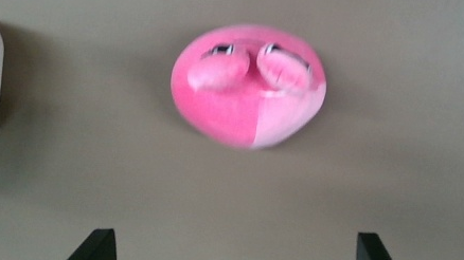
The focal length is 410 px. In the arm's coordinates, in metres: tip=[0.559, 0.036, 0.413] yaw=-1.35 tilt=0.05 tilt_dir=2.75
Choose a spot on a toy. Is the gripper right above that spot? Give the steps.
Toy: pixel (249, 98)
Spot straight below the gripper: (261, 112)
Error right in the picture ≈ -0.011 m
Error up in the picture ≈ 0.015 m
Picture right, in the arm's axes = (cos(yaw), sin(yaw)) = (cos(-1.35), sin(-1.35)) = (0.219, -0.976)
Picture up, in the arm's axes = (-sin(yaw), cos(yaw)) = (0.976, 0.219)
Move = error right * picture right + error up * picture up = -0.011 * (0.219, -0.976) + 0.015 * (0.976, 0.219) = (0.012, 0.014) m
New position = tip + move = (0.559, 0.036) + (0.012, 0.014) = (0.571, 0.050) m
Distance to move = sqrt(0.012^2 + 0.014^2) = 0.018 m
Lined up (within 0.02 m)? 0.018 < 0.02, so yes
